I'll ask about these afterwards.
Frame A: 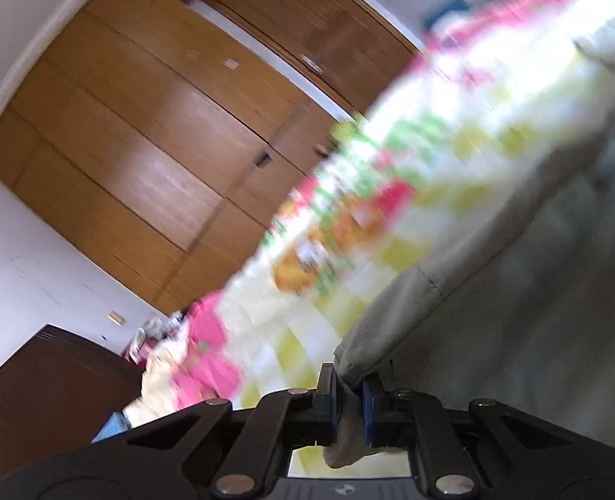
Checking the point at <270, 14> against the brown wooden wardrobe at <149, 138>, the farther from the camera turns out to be the point at <270, 14>.
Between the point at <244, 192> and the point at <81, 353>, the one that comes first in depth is the point at <81, 353>.
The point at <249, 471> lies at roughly 0.06 m from the camera.
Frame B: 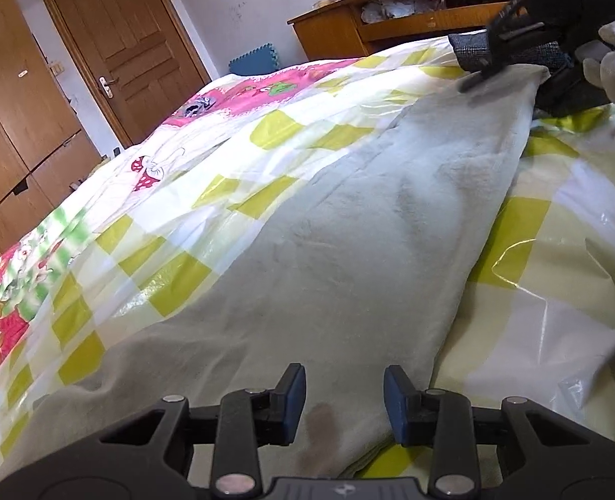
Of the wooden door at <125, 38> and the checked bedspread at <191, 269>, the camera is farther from the wooden door.
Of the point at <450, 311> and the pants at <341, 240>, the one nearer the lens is the point at <450, 311>.
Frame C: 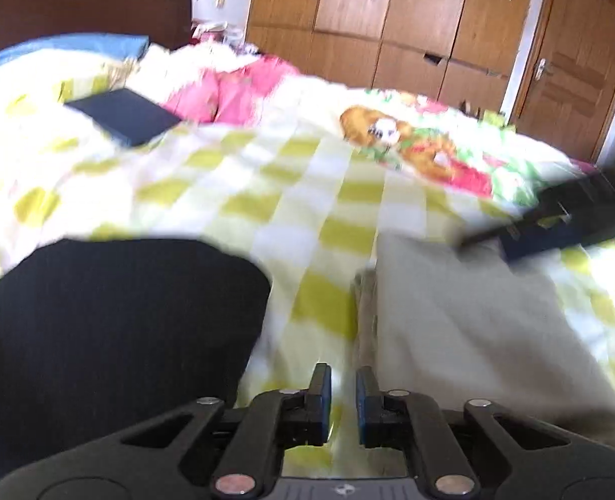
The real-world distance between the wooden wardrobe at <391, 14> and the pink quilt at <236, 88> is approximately 1.68 m.
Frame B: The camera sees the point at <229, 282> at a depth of 0.22 m.
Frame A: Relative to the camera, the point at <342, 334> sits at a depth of 0.48 m.
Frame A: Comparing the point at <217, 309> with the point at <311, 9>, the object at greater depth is the point at <311, 9>.
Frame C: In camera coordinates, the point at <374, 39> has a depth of 2.02 m.
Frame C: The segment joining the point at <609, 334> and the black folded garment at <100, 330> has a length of 0.46 m.
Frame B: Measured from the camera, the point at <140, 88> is 2.55 m away.
